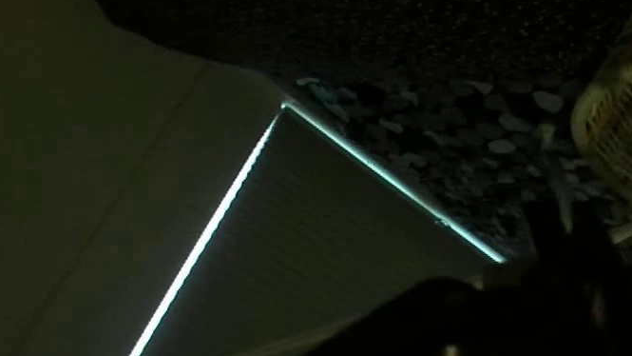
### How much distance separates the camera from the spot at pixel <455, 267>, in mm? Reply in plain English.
The spot at pixel <455, 267> sits about 1432 mm away.

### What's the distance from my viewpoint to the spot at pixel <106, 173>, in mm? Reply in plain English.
1151 mm, roughly.

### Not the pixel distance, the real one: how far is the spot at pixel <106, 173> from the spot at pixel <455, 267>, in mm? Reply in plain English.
Best guess: 699 mm.

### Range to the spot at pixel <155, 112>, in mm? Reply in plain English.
The depth is 1176 mm.

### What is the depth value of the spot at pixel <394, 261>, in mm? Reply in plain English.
1375 mm from the camera.

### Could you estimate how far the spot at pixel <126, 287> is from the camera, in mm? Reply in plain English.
Depth: 1179 mm.

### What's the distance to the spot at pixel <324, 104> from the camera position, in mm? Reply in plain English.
I'd estimate 1208 mm.

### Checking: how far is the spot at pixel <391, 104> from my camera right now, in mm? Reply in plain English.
That's 1063 mm.

